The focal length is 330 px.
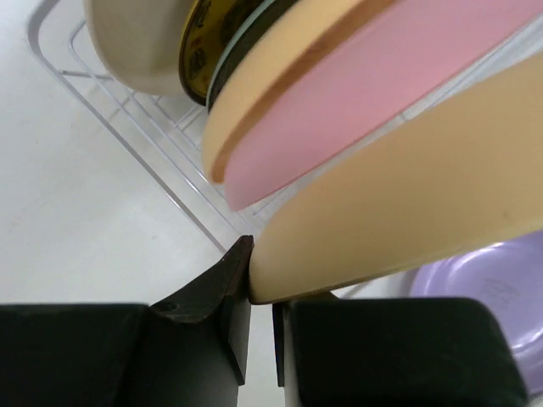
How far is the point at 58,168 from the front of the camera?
36.6cm

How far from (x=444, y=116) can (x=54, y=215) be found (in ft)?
1.391

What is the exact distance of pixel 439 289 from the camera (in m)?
0.352

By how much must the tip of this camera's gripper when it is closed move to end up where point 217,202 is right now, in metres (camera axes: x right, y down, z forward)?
(-0.055, -0.023, 0.212)

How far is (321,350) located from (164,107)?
0.354 meters

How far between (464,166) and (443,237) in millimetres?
14

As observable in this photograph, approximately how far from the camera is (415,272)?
36.1 cm

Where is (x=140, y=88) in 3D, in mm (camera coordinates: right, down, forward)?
(-98, -88, 243)

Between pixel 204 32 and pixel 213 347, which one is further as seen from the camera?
pixel 204 32

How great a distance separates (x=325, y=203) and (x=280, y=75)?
0.081 metres

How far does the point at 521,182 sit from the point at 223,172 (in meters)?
0.159

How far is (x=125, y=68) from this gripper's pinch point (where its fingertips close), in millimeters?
160

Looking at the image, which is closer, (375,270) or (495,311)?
(375,270)

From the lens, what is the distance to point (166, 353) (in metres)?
0.041

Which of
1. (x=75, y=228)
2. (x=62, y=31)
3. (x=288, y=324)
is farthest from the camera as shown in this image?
(x=75, y=228)

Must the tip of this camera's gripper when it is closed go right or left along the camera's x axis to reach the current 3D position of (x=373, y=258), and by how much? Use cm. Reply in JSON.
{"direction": "right", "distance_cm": 2.8}

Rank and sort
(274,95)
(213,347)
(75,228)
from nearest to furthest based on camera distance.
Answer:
(213,347) < (274,95) < (75,228)

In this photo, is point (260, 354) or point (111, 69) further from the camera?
point (260, 354)

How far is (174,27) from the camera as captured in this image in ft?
0.724

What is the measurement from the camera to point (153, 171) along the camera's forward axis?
14.13 inches

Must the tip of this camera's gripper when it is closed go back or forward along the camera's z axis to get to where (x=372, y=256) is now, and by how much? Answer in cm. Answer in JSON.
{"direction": "back", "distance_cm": 7.5}

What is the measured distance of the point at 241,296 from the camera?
9.4cm

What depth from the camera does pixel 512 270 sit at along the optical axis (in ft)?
1.108

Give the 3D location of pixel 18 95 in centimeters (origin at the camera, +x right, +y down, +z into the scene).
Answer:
(-27.3, -12.1, 35.1)

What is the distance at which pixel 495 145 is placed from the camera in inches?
2.41

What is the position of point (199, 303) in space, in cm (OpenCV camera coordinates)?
(-1.7, 2.2, 7.6)

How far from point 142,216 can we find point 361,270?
1.113 feet
